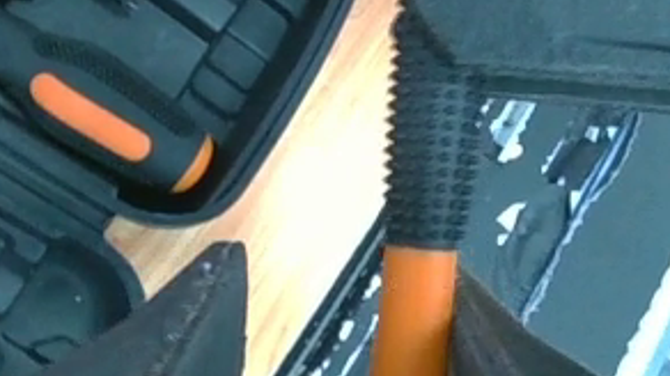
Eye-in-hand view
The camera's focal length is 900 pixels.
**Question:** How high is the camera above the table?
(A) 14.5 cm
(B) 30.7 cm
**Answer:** (B)

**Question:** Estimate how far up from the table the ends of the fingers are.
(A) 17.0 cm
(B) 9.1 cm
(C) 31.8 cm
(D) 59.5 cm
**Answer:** (A)

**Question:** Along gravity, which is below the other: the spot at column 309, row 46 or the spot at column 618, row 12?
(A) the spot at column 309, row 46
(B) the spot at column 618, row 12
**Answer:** (A)

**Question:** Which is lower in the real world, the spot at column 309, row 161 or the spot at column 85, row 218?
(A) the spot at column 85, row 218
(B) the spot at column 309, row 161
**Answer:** (B)

